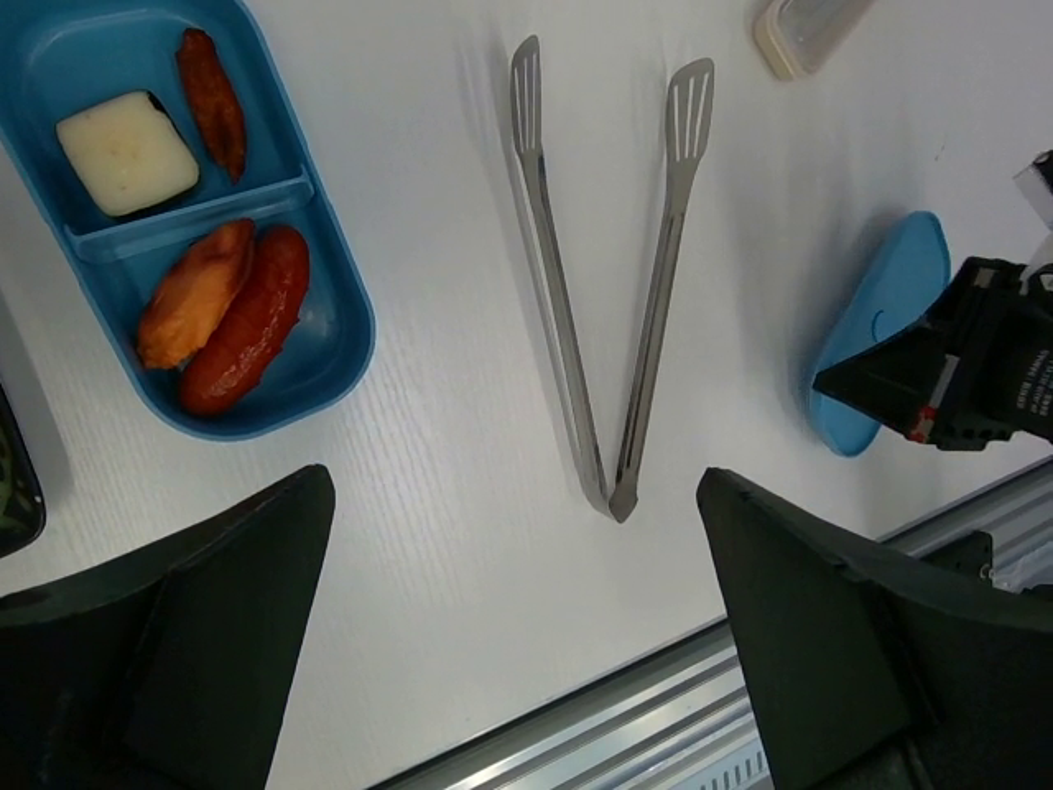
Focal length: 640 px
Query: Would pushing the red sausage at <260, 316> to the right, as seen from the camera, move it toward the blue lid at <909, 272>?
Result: Yes
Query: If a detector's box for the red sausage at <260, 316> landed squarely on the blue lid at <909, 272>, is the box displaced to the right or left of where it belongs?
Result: Right
